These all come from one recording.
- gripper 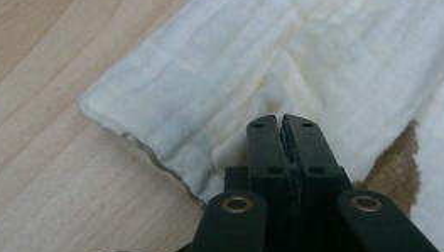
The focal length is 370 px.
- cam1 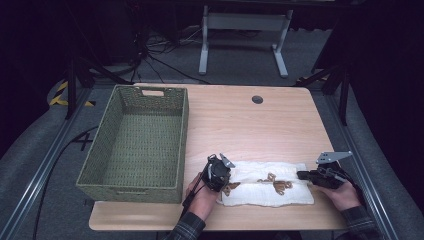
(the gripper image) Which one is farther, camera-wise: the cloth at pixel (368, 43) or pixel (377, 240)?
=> That's the cloth at pixel (368, 43).
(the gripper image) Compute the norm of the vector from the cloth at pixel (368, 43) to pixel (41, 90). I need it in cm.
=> approx 11 cm
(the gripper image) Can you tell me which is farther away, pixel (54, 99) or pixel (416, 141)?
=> That's pixel (54, 99).
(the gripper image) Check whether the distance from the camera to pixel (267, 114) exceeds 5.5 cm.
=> Yes
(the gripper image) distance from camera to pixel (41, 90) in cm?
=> Roughly 13 cm.
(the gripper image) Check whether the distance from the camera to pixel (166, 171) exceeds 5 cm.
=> Yes
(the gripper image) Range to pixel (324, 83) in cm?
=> I'd estimate 11 cm.
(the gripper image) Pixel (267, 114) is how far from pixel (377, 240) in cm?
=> About 6 cm, straight-line.
